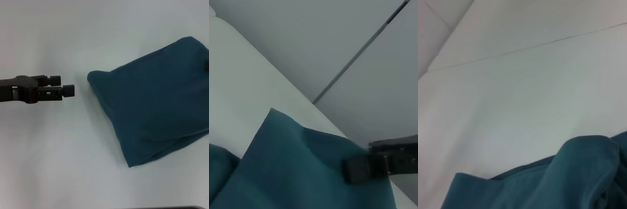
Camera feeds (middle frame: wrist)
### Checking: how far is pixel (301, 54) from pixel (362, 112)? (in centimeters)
13.1

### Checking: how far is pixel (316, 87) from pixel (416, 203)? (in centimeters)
22.6

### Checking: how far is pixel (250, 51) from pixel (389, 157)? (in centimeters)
45.0

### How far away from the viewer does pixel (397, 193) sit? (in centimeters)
83.2

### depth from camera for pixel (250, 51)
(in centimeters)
86.2

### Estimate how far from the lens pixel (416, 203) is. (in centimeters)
88.1

